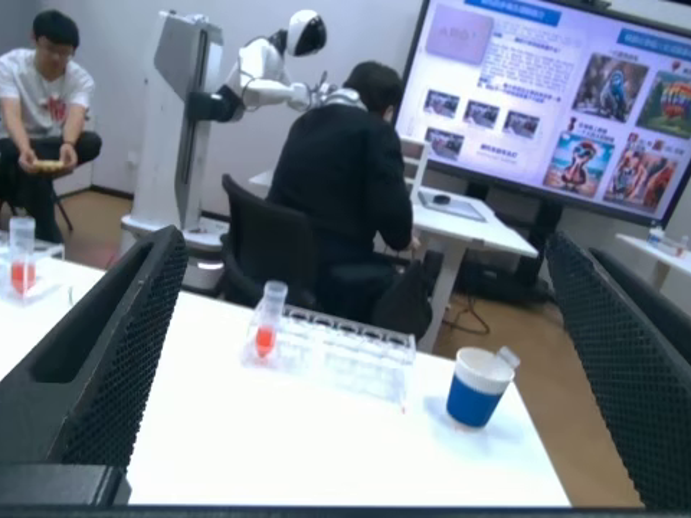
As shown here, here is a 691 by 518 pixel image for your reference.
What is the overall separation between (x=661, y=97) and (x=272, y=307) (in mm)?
3191

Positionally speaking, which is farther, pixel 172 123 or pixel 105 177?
pixel 105 177

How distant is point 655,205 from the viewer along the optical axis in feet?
10.00

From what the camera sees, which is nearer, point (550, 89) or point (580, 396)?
point (580, 396)

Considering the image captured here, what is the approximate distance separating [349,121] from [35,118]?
1.64m

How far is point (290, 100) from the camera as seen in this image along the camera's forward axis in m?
1.85

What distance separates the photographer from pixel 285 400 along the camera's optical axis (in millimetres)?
605

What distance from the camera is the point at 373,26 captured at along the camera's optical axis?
10.129 ft

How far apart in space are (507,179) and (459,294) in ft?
2.78

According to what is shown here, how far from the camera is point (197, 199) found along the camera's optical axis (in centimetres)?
246.4

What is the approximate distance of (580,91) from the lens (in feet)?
9.54

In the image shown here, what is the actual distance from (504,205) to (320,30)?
181.4 centimetres

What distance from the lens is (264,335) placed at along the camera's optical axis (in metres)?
0.66

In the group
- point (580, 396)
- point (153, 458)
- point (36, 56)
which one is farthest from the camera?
point (580, 396)

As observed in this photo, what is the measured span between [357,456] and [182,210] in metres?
2.05

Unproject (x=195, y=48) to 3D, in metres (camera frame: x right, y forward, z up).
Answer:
(-0.676, 2.080, 0.947)

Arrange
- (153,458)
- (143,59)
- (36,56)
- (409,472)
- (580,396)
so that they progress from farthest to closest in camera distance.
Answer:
(143,59) > (580,396) > (36,56) > (409,472) > (153,458)

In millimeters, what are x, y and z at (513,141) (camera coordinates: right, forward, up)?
(1068, 3013, 747)

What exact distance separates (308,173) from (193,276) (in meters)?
1.20

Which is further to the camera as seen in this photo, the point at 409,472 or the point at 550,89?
the point at 550,89

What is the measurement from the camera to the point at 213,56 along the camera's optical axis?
220.3 centimetres

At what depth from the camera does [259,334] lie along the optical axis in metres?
0.66

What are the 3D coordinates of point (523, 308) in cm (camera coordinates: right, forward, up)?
(127.2, 337.7, -35.7)
